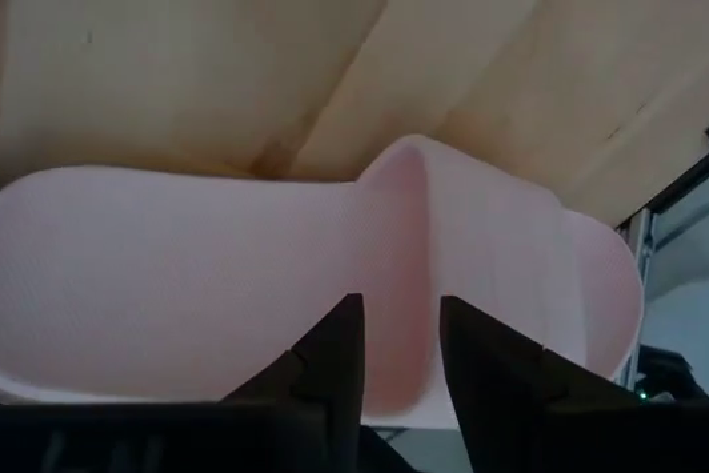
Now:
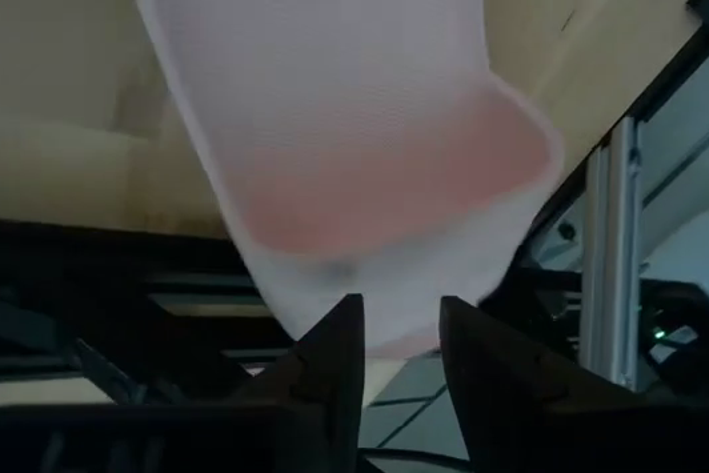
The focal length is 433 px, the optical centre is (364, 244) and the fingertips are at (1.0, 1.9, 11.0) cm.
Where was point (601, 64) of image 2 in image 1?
[631, 166]
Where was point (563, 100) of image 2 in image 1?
[591, 192]
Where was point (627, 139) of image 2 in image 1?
[643, 226]
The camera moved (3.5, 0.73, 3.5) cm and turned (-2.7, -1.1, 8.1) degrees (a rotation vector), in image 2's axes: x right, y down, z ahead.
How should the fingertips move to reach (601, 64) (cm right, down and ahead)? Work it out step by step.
Same point in image 1: (631, 166)
Lens distortion: small
Corrected for the turn = (631, 166) rotated by (2.7, 1.1, -8.1) degrees = (630, 105)
Shift in y = 105 - 64 = 41 px
Pixels from centre = 105 - 244 = -139 px
Depth = (focal length * move down - pixels from centre * move ahead) / shift = (433 * 0.73 - (-139) * 3.5) / 41 = (316.09 - (-486.5)) / 41 = 802.59 / 41 = 19.6 cm
Right of the camera: about 10.9 cm
Down from the camera: about -8.2 cm
From the fingertips = (right, down, depth) - fingertips = (10.9, -8.2, 19.6) - (1.0, 1.9, 11.0) = (9.9, -10.1, 8.6) cm
Between the fingers? no
